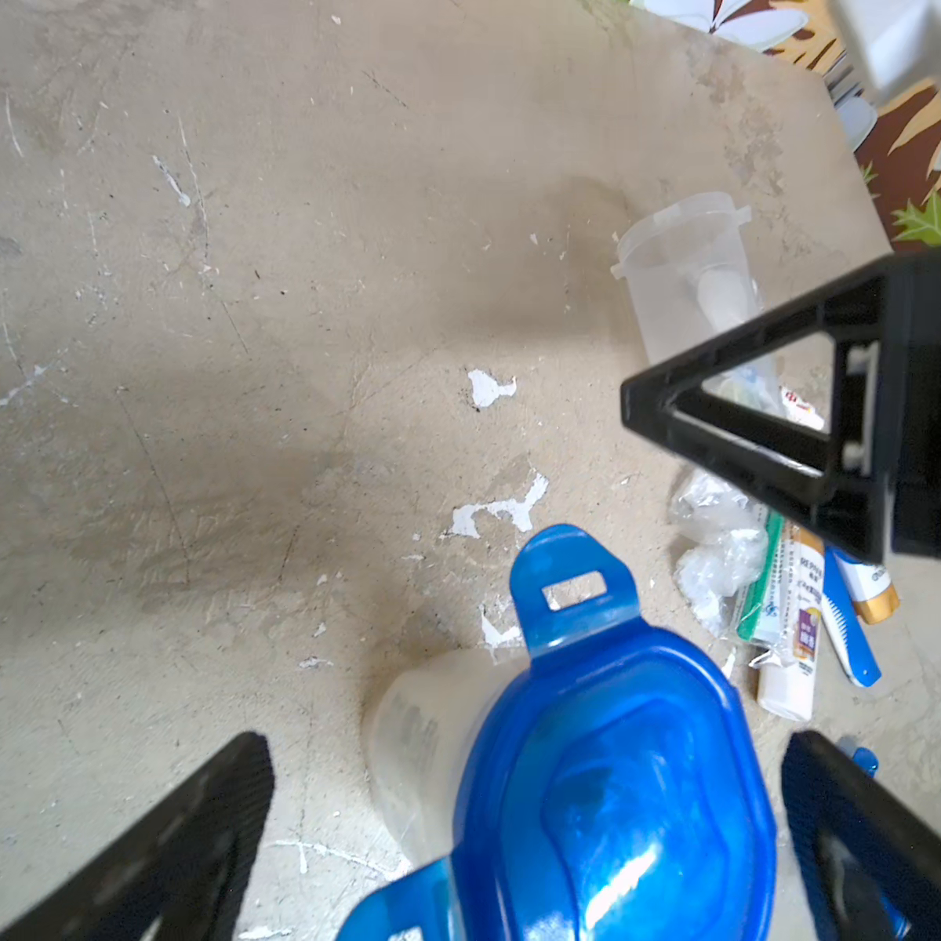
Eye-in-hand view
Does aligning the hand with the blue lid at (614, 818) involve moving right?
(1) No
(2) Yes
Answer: 2
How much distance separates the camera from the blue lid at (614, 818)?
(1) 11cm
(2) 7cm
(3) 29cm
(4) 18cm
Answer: 1
